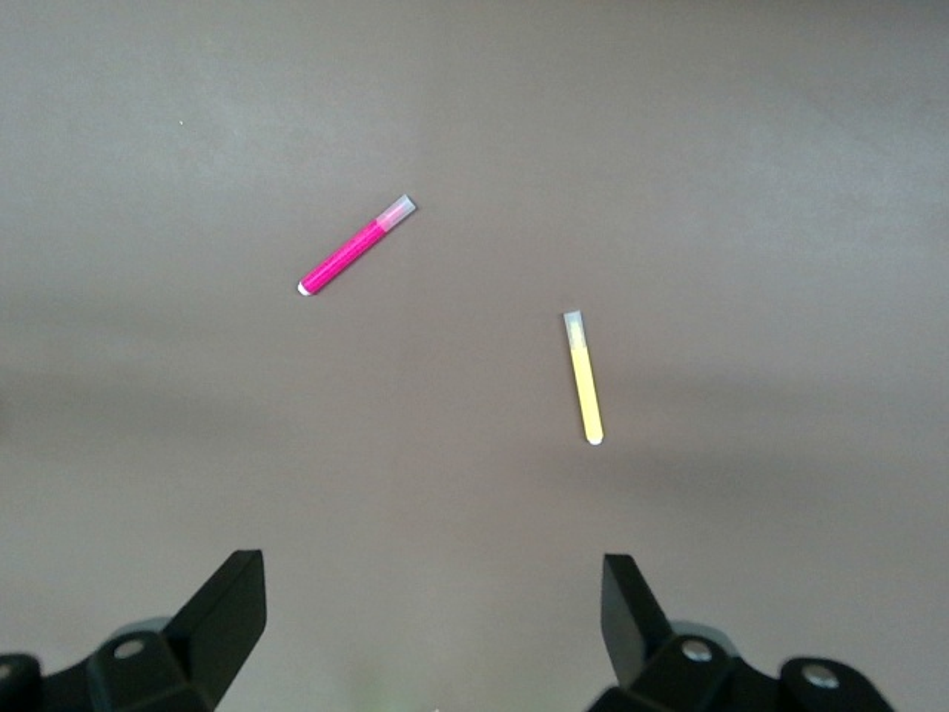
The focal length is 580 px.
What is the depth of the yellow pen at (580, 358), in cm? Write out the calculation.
Real span ≈ 13.4 cm
Opposite edges: (572, 311), (596, 444)
Apparent span = √((596 − 572)² + (444 − 311)²) = 135 px
Depth = focal length × real span / apparent span = 580 × 13.4 / 135 = 57.6 cm
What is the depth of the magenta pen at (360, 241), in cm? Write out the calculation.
Real span ≈ 13.3 cm
Opposite edges: (300, 293), (410, 200)
Apparent span = √((410 − 300)² + (293 − 200)²) = 144 px
Depth = focal length × real span / apparent span = 580 × 13.3 / 144 = 53.6 cm
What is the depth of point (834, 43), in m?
0.494
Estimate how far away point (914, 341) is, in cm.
54.7
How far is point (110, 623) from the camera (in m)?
0.626
